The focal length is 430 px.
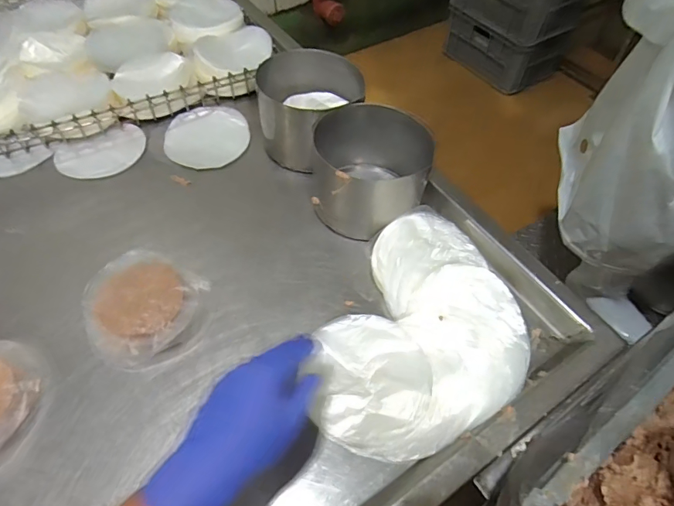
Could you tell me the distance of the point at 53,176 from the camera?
2.029 ft

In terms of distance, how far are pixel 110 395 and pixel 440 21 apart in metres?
2.376

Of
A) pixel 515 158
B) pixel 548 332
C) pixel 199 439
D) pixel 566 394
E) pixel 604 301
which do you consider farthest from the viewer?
pixel 515 158

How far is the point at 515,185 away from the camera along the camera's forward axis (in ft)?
6.984

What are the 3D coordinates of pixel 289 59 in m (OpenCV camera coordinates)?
(-0.065, -0.270, 0.609)

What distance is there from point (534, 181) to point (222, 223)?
187.5 centimetres

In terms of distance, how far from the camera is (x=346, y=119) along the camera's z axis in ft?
1.806

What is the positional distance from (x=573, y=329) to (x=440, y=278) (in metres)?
0.157

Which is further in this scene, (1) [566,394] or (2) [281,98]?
(2) [281,98]

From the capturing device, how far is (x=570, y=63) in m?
2.150

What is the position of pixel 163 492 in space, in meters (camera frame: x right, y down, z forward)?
(-0.115, 0.159, 0.293)

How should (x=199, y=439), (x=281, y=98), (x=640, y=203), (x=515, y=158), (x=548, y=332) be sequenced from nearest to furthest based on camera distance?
1. (x=199, y=439)
2. (x=548, y=332)
3. (x=281, y=98)
4. (x=640, y=203)
5. (x=515, y=158)

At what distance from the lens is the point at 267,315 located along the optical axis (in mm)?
496

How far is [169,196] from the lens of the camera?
0.602m

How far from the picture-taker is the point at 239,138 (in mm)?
665

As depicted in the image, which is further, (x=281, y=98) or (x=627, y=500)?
(x=281, y=98)

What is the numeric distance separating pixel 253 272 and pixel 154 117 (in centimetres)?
33.3

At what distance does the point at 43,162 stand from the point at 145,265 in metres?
0.279

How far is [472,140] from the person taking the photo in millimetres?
2226

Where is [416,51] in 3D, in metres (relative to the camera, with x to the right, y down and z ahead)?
(0.421, -1.054, 2.262)

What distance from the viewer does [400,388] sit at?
43.6 cm

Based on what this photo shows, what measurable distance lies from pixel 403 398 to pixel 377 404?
26 millimetres

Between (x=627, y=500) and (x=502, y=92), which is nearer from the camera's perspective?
(x=627, y=500)
